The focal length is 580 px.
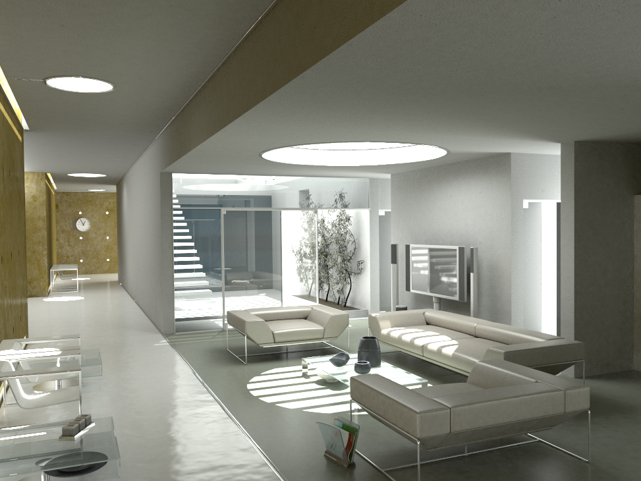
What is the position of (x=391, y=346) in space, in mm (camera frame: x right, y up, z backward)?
(906, -1345, -7419)

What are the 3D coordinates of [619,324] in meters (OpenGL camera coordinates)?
(3.55, -1.00, -6.91)

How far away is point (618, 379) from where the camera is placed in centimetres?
658

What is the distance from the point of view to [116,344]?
893 cm

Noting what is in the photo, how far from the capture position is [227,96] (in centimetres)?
536

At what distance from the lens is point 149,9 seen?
13.6ft

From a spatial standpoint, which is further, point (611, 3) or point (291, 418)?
point (291, 418)

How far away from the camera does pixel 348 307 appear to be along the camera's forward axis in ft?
39.2

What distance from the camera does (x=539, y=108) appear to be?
473cm

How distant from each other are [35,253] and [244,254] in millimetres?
8087

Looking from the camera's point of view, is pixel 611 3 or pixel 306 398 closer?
pixel 611 3

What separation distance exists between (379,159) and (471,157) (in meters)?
1.40

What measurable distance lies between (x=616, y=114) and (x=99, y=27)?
4328 millimetres

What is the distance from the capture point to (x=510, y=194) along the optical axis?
24.8 feet

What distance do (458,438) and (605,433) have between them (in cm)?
178

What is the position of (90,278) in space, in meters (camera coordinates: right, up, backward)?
(-8.40, -1.39, -21.42)

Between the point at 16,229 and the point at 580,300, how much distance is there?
23.5 feet

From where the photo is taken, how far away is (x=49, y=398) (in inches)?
191

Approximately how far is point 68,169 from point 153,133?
254 inches

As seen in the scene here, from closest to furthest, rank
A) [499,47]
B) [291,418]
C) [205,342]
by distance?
[499,47] → [291,418] → [205,342]

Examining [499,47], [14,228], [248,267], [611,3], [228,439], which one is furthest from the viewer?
[248,267]

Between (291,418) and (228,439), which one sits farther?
(291,418)

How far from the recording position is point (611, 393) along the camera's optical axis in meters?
6.04
